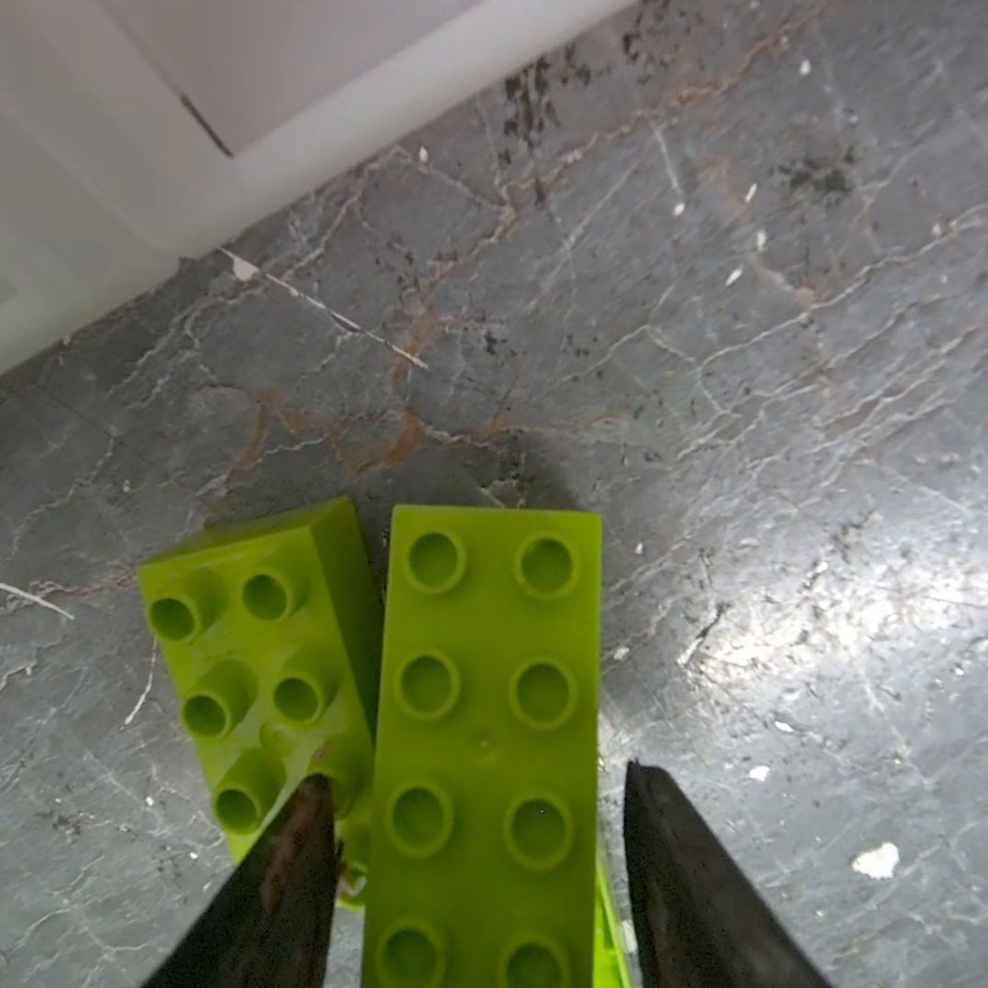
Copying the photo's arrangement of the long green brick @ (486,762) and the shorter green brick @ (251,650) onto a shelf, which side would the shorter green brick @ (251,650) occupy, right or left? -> left
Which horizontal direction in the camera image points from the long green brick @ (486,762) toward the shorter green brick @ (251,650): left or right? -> left
